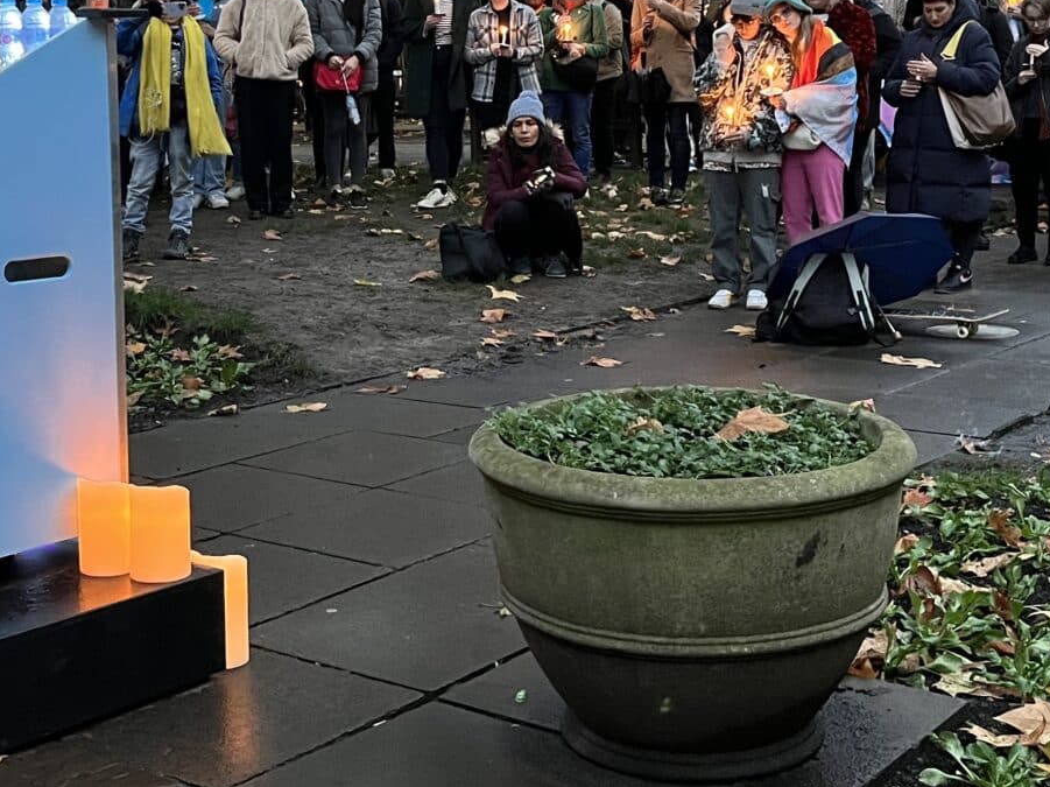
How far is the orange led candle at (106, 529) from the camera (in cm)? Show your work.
Endpoints: (103, 481), (103, 579)
Actual size ≈ 24.2 cm
Size in pixels = 579 - 481 = 98 px
Focal length ≈ 1750 px
Distance from the camera = focal length * actual size / size in pixels = 1750 * 24.2 / 98 = 432.1 cm
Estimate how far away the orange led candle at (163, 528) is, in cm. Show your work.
Endpoints: (158, 486), (158, 584)
Actual size ≈ 24.0 cm
Size in pixels = 584 - 486 = 98 px
Distance from the camera = focal length * actual size / size in pixels = 1750 * 24.0 / 98 = 428.6 cm
